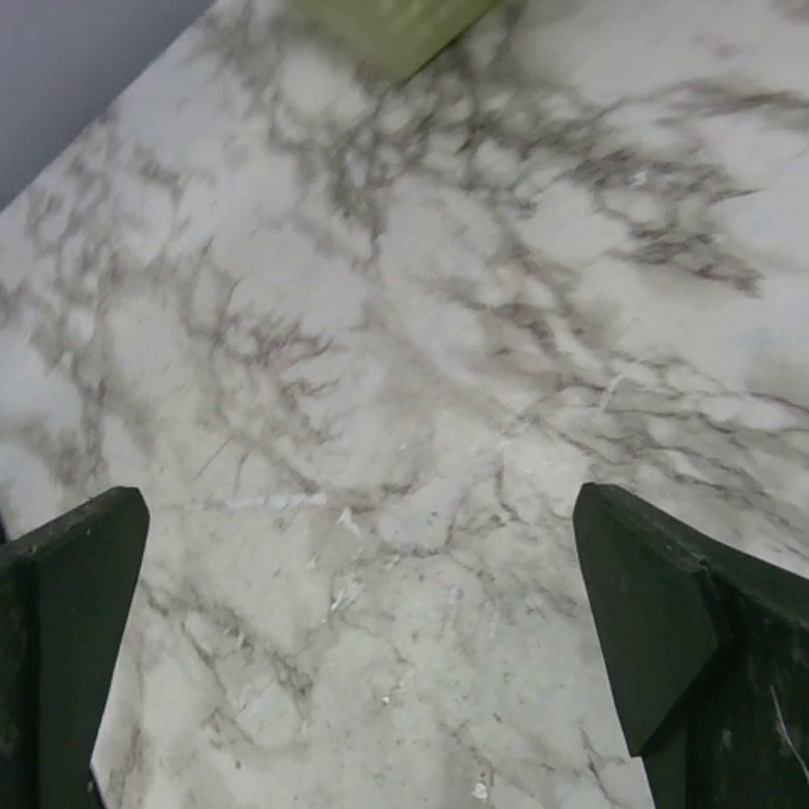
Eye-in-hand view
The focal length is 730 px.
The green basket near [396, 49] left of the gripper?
No
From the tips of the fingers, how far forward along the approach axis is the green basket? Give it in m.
0.378
